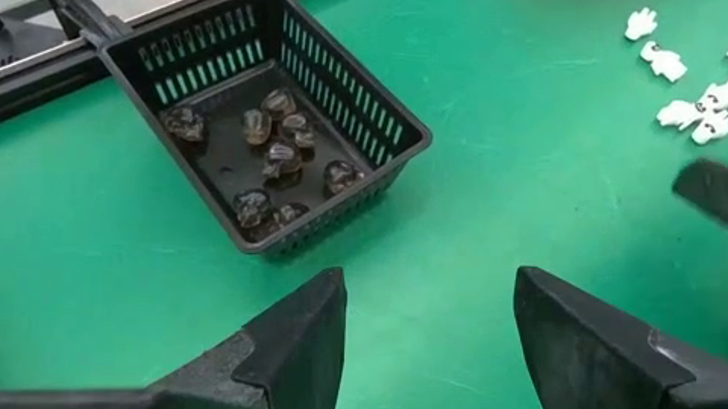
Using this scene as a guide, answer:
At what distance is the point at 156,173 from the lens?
1.000 feet

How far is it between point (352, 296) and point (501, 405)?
0.313ft

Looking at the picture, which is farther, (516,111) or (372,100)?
(516,111)

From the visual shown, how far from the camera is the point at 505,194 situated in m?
0.309

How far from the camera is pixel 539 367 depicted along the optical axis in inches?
3.58

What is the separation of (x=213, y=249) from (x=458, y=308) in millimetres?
142

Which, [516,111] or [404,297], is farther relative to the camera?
[516,111]

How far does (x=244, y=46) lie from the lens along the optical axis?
0.329 m

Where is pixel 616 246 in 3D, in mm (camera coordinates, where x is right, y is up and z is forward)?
(155, -26, 295)

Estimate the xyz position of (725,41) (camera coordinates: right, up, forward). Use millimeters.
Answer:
(302, 136, 394)

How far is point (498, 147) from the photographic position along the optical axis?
1.074ft

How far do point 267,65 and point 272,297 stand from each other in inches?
6.48

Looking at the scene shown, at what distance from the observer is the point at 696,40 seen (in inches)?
15.49

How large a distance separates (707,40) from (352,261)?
0.356 meters

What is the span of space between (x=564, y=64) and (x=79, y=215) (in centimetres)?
34.7

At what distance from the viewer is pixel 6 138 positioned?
312 millimetres

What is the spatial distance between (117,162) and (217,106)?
70mm

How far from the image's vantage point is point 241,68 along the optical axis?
0.336m

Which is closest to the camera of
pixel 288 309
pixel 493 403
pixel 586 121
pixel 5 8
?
pixel 288 309

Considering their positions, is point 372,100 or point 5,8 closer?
point 372,100

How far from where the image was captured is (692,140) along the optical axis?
0.339 meters

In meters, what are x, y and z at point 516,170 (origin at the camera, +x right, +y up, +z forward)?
(0.100, 0.022, 0.319)

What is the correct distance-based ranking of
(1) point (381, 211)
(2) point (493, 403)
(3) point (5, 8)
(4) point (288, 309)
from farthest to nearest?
1. (3) point (5, 8)
2. (1) point (381, 211)
3. (2) point (493, 403)
4. (4) point (288, 309)
